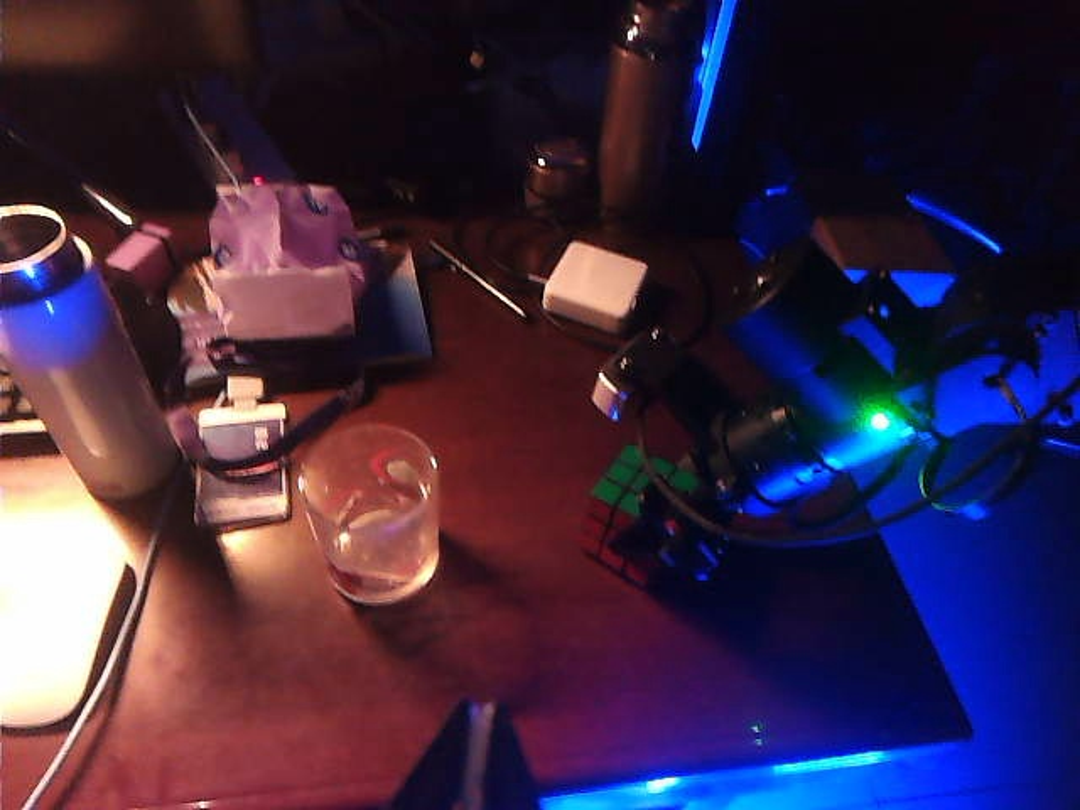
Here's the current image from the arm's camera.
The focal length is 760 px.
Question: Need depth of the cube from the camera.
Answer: 48.1 centimeters.

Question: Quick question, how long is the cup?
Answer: 11.6 centimeters.

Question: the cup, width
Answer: 7.8 centimeters.

